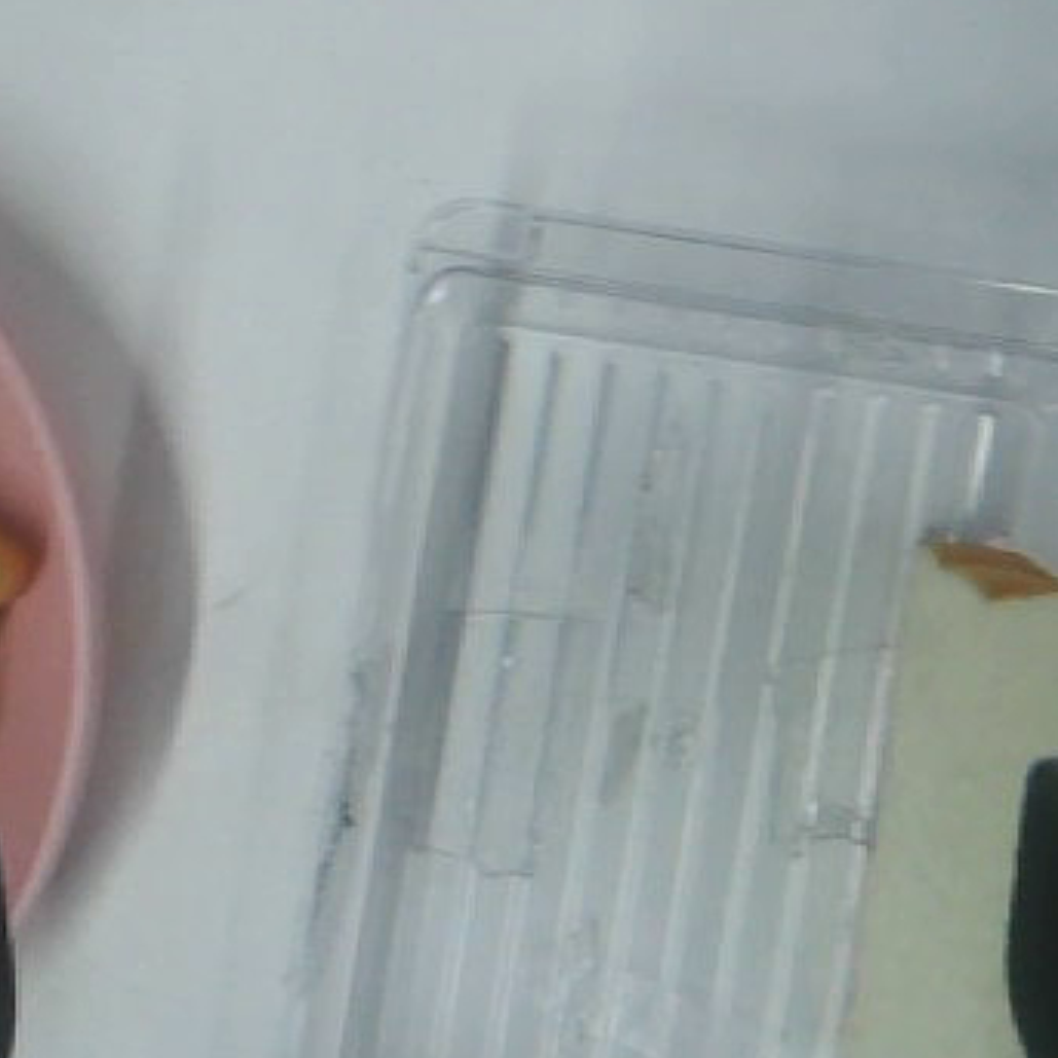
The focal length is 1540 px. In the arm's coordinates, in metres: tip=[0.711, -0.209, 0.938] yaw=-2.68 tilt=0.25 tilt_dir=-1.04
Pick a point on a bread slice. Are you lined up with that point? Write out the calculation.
Bread slice: pixel (973, 852)
Where the gripper would land: (477, 538)
Offset right in the image ≈ 0.083 m
Offset up in the image ≈ -0.044 m
Image right, in the arm's axes = (cos(yaw), sin(yaw)) = (cos(-2.68), sin(-2.68)) = (-0.895, -0.445)
Image up, in the arm's axes = (-sin(yaw), cos(yaw)) = (0.445, -0.895)
Move = offset right × image right + offset up × image up = 0.083 × (-0.895, -0.445) + (-0.044) × (0.445, -0.895) = (-0.094, 0.002) m
Goal = tip + move = (0.711, -0.209) + (-0.094, 0.002) = (0.617, -0.207) m
Distance to move = √((-0.094)² + 0.002²) = 0.094 m
Lined up (within 0.02 m)? 0.094 ≥ 0.02, so no
